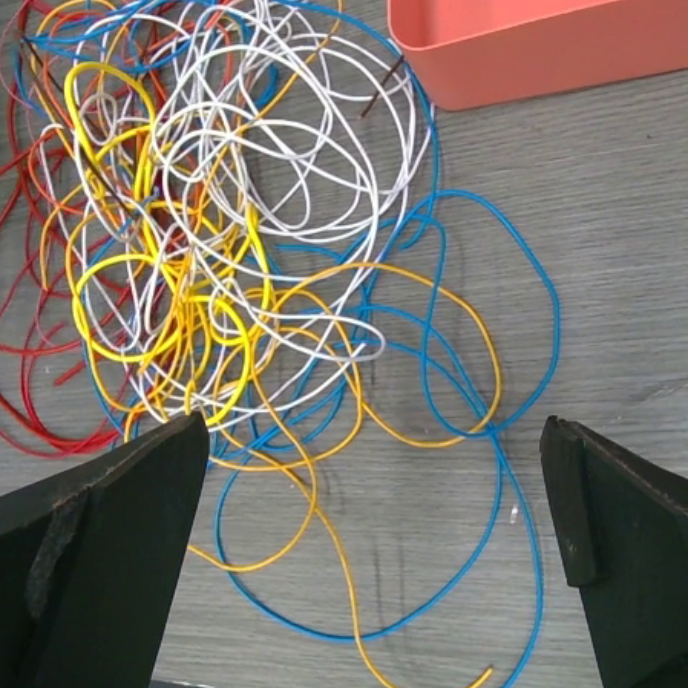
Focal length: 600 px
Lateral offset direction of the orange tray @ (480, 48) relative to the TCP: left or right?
right

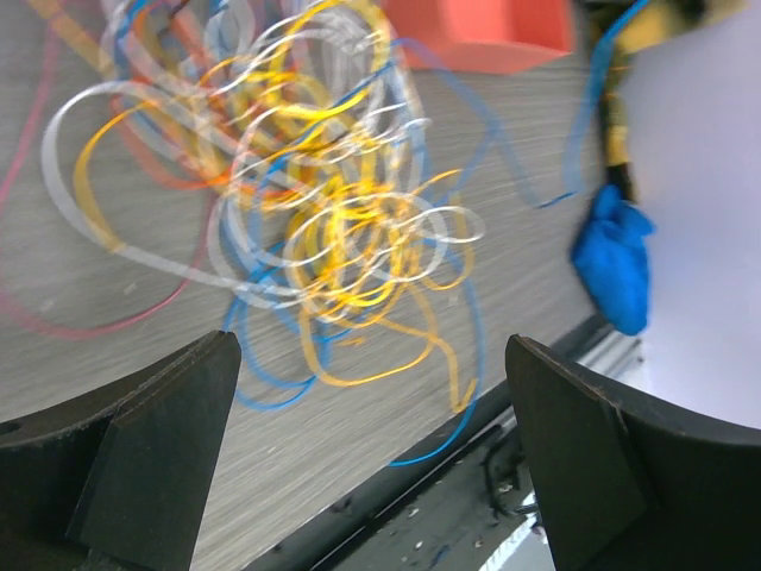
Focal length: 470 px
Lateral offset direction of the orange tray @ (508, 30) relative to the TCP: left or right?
right

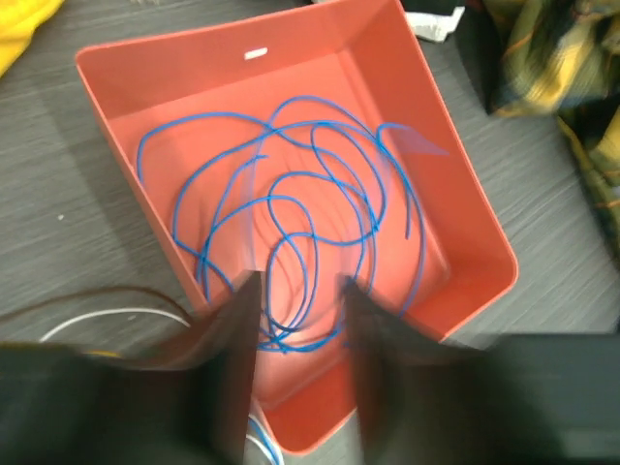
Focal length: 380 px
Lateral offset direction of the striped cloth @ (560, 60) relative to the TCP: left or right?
right

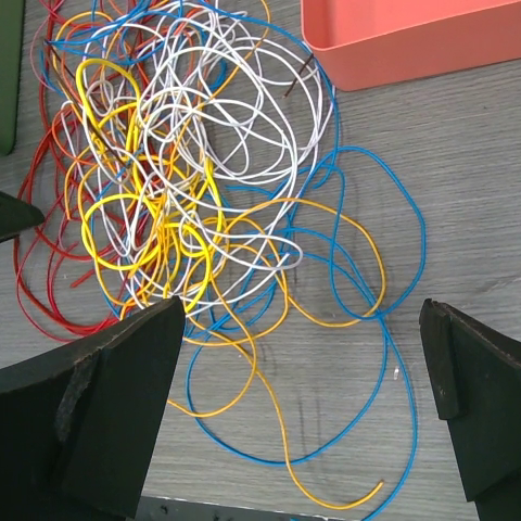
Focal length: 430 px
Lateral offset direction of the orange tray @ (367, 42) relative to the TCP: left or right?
right

